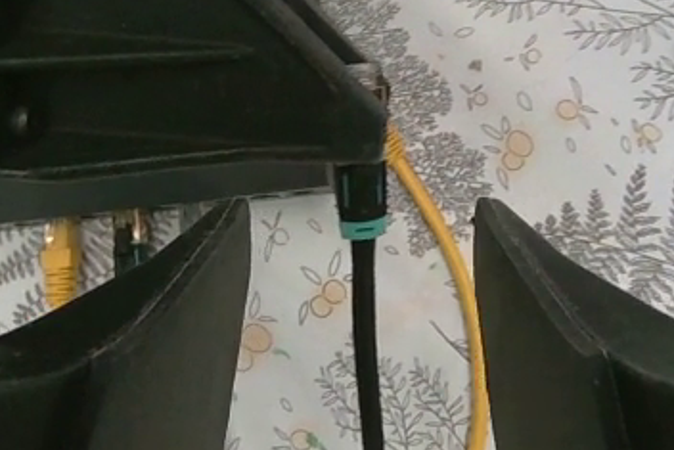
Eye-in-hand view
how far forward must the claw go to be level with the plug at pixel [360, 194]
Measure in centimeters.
1.8 cm
